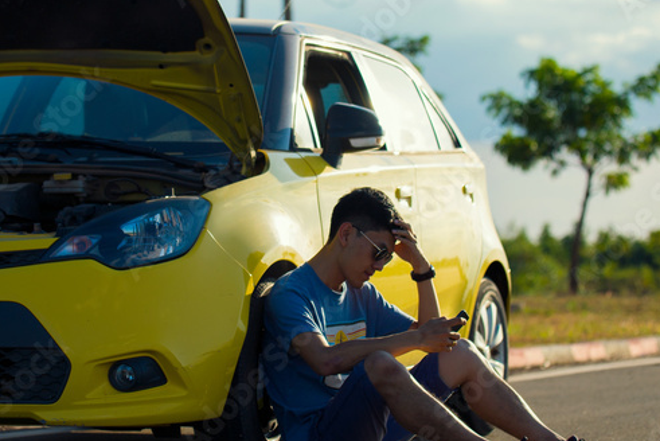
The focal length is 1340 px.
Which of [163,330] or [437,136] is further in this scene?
[437,136]

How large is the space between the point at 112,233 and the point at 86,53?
1055 millimetres

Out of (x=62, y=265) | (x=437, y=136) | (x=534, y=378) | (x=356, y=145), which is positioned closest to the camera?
(x=62, y=265)

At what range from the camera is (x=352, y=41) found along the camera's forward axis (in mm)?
6424

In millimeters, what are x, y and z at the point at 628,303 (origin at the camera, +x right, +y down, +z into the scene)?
(4985, 1380, 22414)

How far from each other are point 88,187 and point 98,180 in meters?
0.05

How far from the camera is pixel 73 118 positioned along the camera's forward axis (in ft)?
18.2

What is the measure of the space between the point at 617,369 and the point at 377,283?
5.75 m

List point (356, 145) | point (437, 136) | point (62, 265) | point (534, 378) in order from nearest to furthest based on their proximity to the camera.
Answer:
point (62, 265), point (356, 145), point (437, 136), point (534, 378)

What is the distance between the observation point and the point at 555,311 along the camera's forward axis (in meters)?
18.8

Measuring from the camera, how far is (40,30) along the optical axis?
529 cm

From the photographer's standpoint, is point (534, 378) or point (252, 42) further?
point (534, 378)

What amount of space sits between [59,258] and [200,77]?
3.35ft

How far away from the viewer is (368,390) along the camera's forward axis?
187 inches

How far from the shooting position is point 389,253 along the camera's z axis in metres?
4.98

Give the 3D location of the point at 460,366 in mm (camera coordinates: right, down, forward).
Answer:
(490, 548, 5050)

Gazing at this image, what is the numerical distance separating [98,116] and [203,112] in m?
0.55

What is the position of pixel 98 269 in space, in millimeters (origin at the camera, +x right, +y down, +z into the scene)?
(-775, 164, 4490)

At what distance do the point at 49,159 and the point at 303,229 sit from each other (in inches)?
39.8

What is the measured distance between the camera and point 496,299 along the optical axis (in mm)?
7151

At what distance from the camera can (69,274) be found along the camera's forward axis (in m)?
4.47

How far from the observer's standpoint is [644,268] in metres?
35.5

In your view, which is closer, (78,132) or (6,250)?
(6,250)
